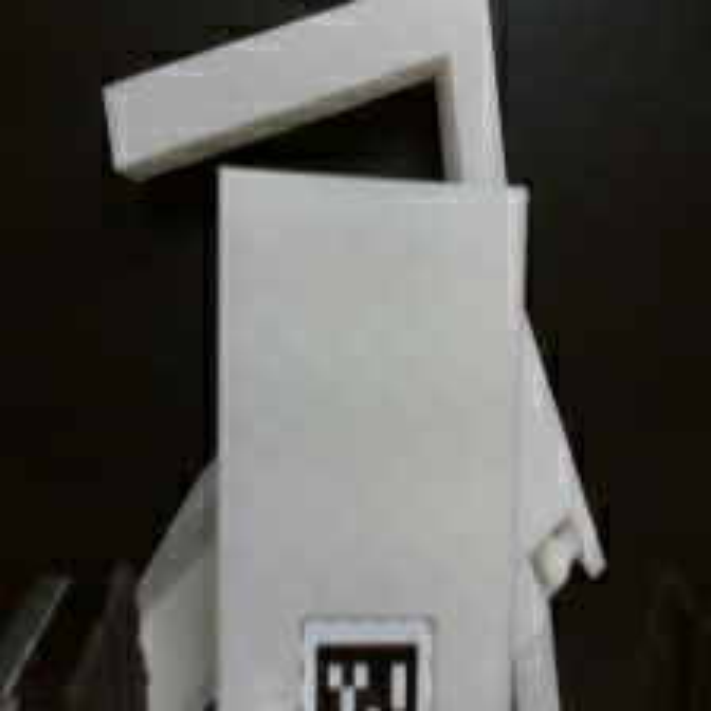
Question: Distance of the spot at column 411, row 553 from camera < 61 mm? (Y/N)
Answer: N

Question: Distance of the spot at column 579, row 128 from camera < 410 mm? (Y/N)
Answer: Y

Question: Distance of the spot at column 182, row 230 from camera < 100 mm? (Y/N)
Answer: N

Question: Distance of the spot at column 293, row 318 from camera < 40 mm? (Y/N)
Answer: N

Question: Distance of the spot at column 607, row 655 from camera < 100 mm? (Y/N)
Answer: N

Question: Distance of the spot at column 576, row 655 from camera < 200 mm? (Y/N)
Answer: N

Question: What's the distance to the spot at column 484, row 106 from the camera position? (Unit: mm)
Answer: 232

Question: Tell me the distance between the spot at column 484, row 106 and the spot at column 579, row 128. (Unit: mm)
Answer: 63

